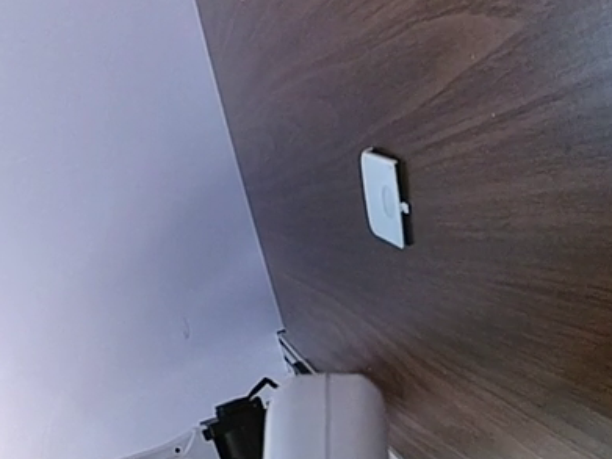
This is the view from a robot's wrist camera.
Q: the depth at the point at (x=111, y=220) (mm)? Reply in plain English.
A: 753 millimeters from the camera.
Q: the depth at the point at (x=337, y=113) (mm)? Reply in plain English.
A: 326 millimeters from the camera.
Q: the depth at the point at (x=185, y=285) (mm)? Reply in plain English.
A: 782 millimeters from the camera.
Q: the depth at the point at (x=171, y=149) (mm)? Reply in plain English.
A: 770 millimeters from the camera.
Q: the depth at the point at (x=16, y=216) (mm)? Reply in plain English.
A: 718 millimeters from the camera.
